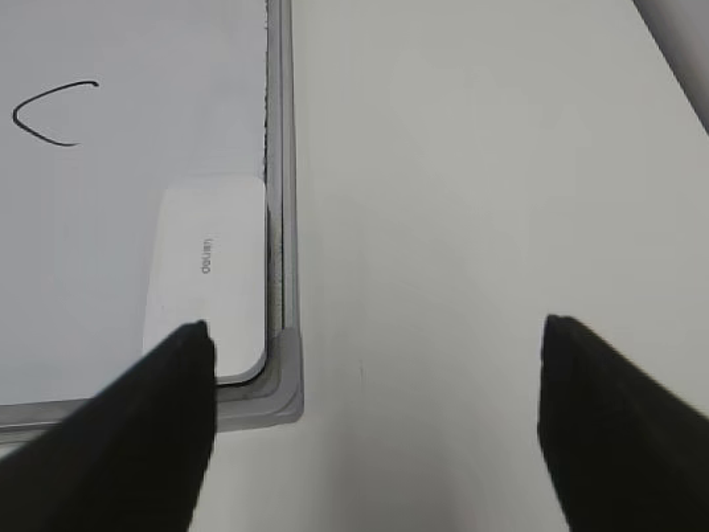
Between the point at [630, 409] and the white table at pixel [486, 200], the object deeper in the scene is the white table at pixel [486, 200].
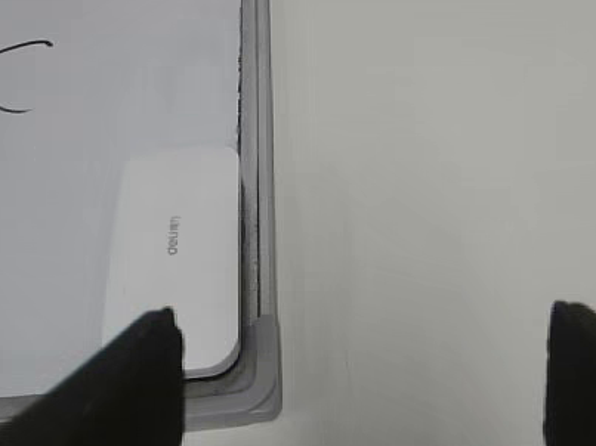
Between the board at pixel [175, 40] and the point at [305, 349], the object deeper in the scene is the board at pixel [175, 40].
